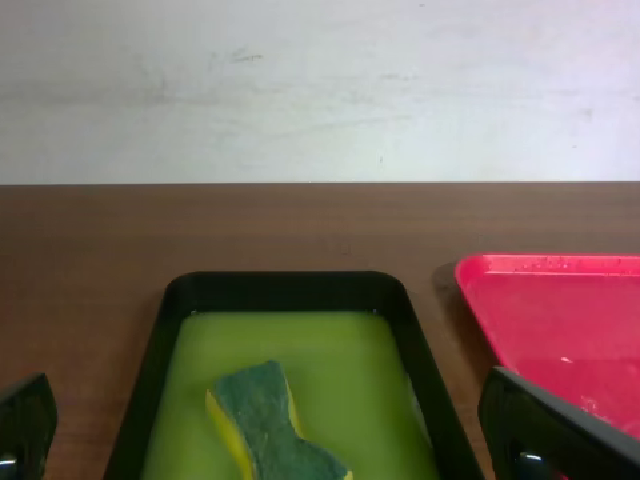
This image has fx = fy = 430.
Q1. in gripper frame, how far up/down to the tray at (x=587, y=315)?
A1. 146 mm down.

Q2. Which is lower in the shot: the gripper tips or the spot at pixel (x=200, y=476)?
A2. The spot at pixel (x=200, y=476).

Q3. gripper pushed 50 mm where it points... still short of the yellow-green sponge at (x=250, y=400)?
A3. Yes.

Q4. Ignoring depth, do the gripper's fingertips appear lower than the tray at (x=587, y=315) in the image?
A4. Yes.

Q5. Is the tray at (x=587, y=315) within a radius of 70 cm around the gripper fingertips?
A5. Yes.

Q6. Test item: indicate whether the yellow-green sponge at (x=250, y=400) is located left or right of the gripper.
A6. Left.

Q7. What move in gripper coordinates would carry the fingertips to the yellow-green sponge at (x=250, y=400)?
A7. 13 mm left; 129 mm down; 121 mm forward.

